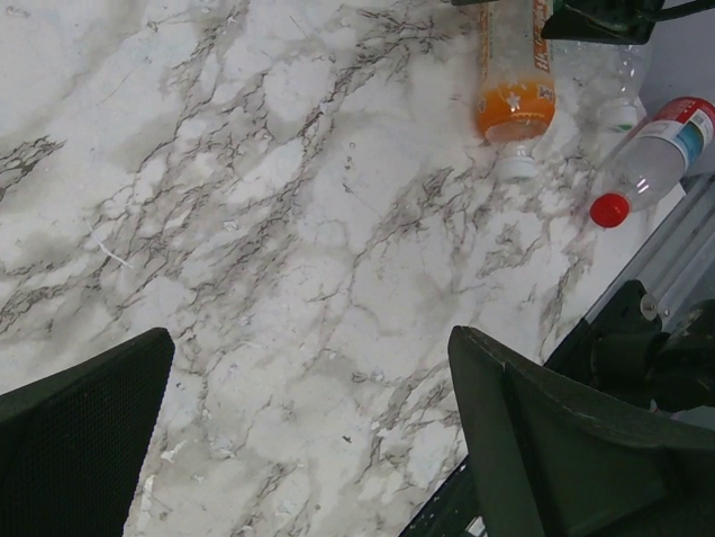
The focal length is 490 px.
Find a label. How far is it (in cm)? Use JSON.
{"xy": [687, 121], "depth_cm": 50.7}
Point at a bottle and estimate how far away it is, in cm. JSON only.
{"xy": [644, 171], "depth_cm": 50.8}
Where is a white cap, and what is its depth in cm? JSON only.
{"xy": [515, 168], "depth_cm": 46.9}
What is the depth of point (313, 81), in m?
0.382
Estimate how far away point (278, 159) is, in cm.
36.5
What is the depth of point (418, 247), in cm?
41.5
